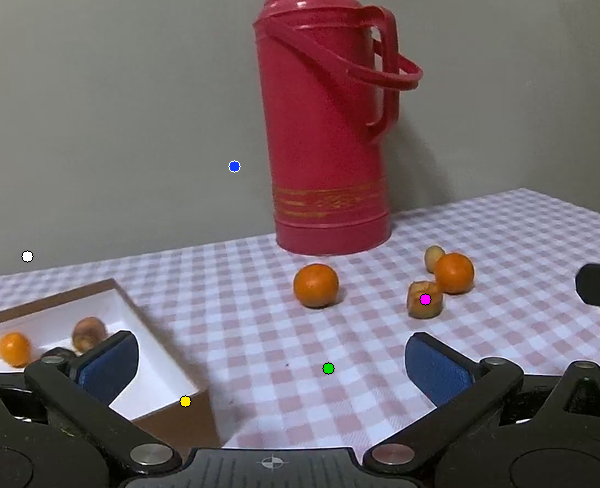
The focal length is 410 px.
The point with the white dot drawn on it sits 55 cm from the camera.
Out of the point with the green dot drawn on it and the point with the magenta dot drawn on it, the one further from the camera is the point with the magenta dot drawn on it.
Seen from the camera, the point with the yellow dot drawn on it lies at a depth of 19 cm.
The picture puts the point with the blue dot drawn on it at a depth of 58 cm.
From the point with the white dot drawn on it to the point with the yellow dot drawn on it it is 52 cm.
